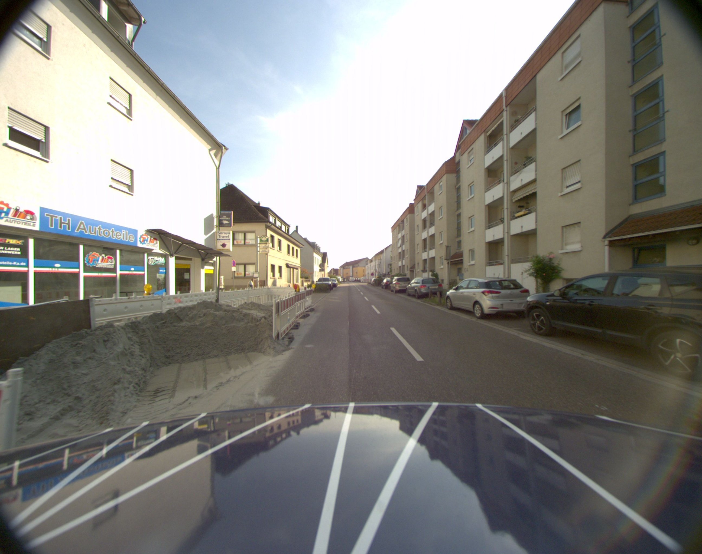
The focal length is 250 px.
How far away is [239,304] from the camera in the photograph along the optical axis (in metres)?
9.27

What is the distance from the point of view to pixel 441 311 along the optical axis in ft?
38.3

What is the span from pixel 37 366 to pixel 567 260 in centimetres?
1644

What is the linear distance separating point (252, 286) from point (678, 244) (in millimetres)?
23499

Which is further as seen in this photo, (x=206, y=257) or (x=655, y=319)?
(x=206, y=257)

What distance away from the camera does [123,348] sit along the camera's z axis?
4.16 m

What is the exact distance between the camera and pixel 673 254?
8496 mm

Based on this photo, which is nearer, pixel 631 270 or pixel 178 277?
pixel 631 270

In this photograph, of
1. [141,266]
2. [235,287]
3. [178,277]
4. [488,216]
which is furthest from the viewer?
[235,287]

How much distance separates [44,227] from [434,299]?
16.0 m

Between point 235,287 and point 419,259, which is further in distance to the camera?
point 419,259

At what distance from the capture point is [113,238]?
796cm

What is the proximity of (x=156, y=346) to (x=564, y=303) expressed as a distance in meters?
8.49

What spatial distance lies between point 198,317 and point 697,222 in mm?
14017

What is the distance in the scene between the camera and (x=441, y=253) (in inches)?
1071

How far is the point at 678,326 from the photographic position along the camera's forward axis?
3594mm

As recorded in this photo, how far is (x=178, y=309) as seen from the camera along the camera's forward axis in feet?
21.1

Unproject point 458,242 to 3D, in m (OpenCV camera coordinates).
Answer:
(10.99, -3.82, 25.51)

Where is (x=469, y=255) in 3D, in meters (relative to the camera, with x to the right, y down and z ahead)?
(9.95, -2.09, 20.96)

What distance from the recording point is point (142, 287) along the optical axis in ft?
31.0

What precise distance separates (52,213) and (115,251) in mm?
1951

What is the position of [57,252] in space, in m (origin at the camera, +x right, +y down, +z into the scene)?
(-12.15, -1.12, 10.17)

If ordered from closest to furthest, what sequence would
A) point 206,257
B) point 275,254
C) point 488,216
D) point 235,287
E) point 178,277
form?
1. point 206,257
2. point 178,277
3. point 488,216
4. point 235,287
5. point 275,254
